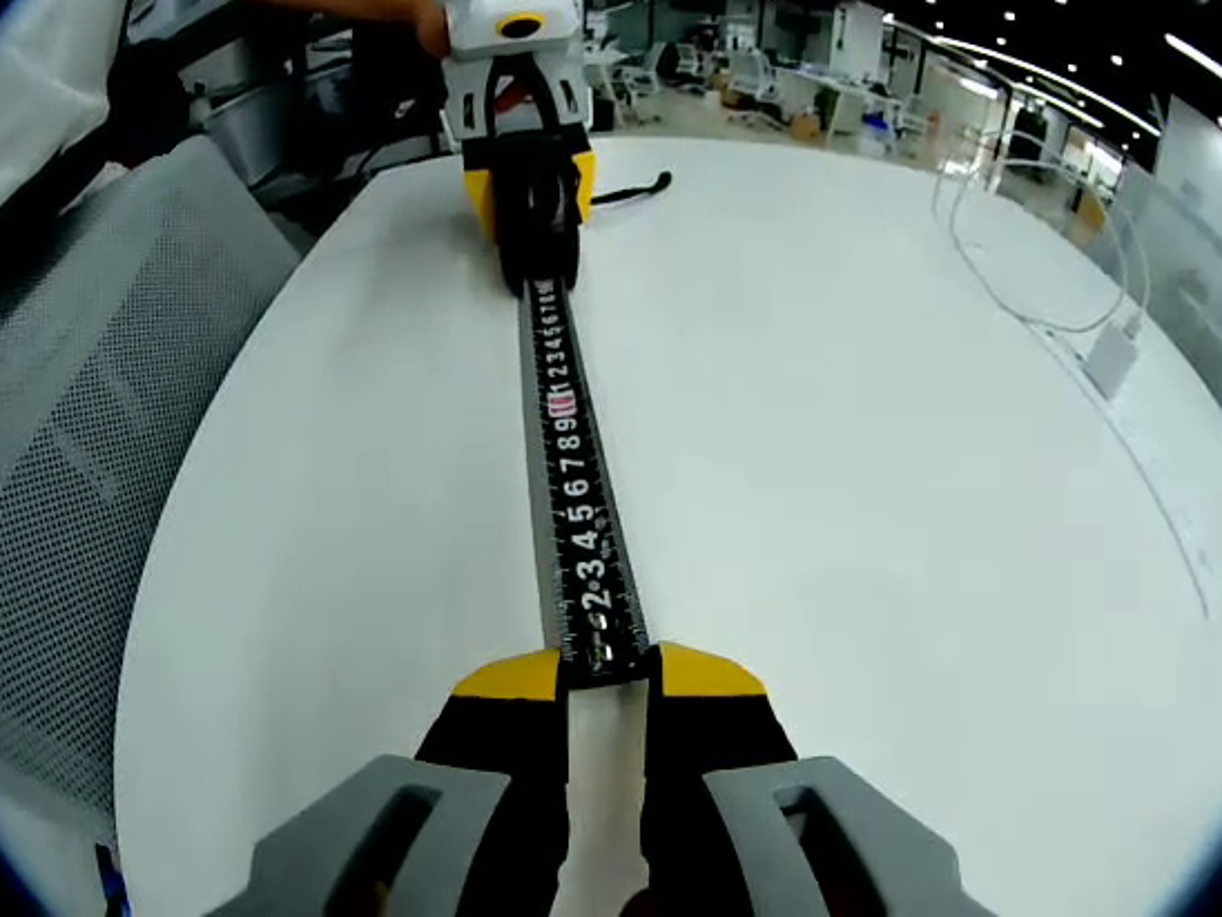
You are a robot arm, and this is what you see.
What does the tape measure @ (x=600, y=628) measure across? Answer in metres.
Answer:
0.027 m.
